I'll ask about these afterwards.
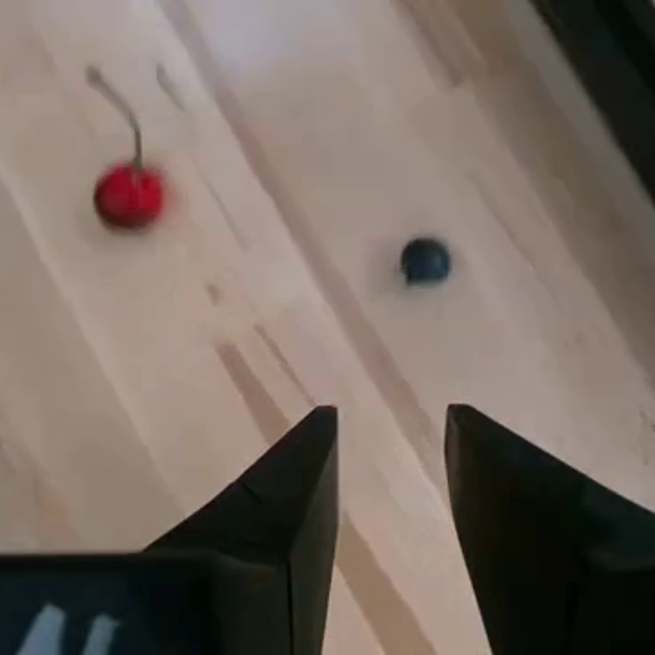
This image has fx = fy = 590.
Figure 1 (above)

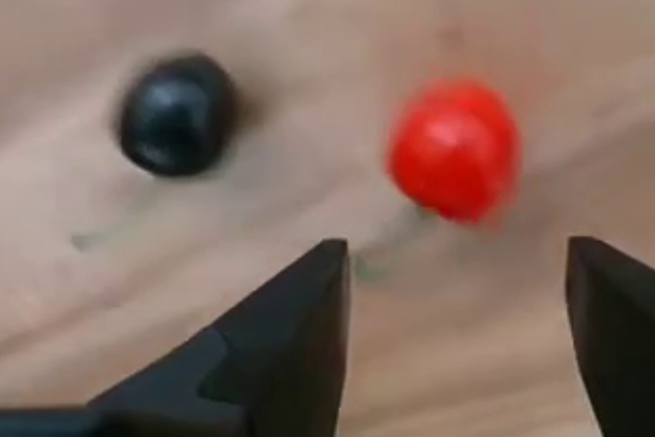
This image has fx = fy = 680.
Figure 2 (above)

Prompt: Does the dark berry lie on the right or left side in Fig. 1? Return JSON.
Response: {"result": "right"}

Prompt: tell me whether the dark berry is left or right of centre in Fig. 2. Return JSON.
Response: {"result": "left"}

